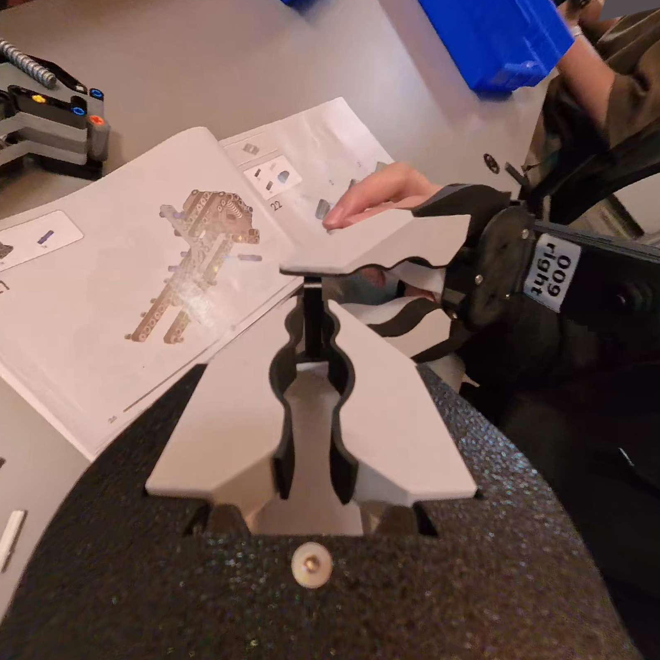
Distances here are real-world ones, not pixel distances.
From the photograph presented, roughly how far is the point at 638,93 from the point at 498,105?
14.83 inches

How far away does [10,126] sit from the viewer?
6.26 inches

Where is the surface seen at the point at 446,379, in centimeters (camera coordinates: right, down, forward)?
(10.6, 4.6, 30.9)

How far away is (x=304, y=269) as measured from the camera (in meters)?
0.14

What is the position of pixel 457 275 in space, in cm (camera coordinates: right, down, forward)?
(7.4, -3.1, 19.9)

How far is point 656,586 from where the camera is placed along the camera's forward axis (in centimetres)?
18.9

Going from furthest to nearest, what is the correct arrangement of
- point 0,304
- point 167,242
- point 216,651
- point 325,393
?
1. point 325,393
2. point 167,242
3. point 0,304
4. point 216,651

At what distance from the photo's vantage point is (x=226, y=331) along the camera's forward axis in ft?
0.69

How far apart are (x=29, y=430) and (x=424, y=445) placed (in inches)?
7.23

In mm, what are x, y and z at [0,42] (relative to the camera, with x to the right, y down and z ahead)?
(-168, -146, 164)

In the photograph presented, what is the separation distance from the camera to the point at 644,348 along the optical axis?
0.519 feet

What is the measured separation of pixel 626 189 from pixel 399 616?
4432 millimetres

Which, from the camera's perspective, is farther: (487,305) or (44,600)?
(487,305)

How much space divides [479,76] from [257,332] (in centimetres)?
65.7

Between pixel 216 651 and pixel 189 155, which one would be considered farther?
pixel 189 155

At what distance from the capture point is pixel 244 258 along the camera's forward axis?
0.22 m

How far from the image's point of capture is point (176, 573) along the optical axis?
1.85 inches

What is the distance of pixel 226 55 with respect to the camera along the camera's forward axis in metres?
0.30

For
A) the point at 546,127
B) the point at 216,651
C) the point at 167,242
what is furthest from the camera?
the point at 546,127

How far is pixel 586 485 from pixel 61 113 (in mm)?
392

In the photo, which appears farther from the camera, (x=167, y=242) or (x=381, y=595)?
(x=167, y=242)

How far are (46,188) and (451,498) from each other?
0.834 ft

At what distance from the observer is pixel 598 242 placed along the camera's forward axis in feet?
0.59
